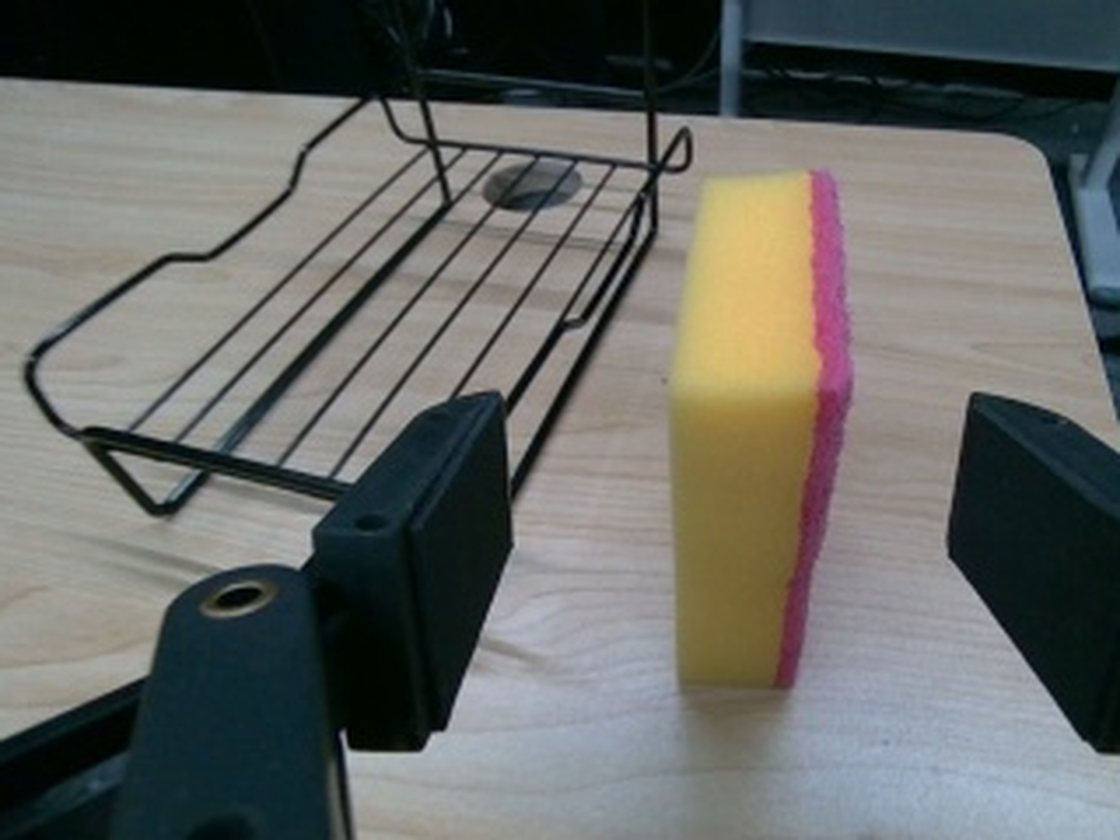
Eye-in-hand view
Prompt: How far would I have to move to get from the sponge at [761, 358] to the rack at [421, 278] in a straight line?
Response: About 24.6 cm, straight-line.

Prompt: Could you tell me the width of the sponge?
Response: Close to 2.8 cm.

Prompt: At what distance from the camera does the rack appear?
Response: 33.0 cm or so.

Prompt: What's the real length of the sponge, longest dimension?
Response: Looks like 12.2 cm.

